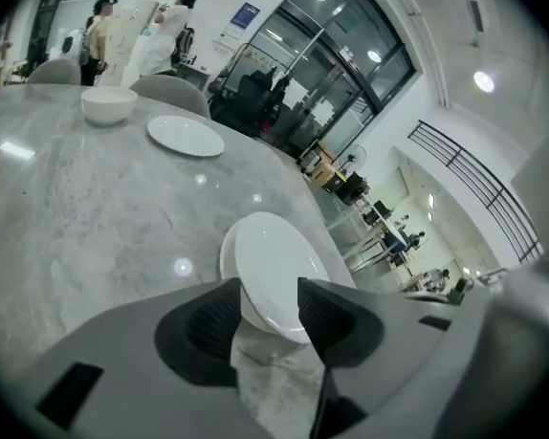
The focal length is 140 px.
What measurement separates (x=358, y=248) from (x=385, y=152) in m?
3.920

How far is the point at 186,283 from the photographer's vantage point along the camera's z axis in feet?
0.369

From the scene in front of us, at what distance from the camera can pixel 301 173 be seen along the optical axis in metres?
3.194

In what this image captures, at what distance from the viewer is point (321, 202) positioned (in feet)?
9.396

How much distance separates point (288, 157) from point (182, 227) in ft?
11.949

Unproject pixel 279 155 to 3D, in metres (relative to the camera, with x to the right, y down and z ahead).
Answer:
(0.126, -1.450, 3.087)

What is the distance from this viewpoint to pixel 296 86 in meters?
2.281

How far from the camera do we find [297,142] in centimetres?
332.1

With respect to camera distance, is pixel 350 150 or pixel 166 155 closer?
pixel 166 155

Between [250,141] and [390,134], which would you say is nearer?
[250,141]

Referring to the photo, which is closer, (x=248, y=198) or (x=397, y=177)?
(x=248, y=198)

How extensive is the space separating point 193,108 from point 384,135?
4.816 m

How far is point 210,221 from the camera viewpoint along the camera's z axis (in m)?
0.168

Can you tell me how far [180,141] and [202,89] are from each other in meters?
2.801

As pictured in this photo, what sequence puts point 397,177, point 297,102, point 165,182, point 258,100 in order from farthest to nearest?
1. point 397,177
2. point 297,102
3. point 258,100
4. point 165,182

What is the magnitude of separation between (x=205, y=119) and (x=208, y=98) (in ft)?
8.578

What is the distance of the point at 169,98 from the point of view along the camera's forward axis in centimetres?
31.7

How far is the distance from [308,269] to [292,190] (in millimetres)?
238

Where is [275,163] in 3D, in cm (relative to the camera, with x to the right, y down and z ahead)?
(0.5, -17.4, 42.6)

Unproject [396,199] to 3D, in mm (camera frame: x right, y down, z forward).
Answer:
(5655, -847, 5570)

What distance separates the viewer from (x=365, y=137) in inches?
124.22

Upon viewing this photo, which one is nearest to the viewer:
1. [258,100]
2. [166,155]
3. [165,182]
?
[165,182]

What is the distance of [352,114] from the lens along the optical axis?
9.550 feet
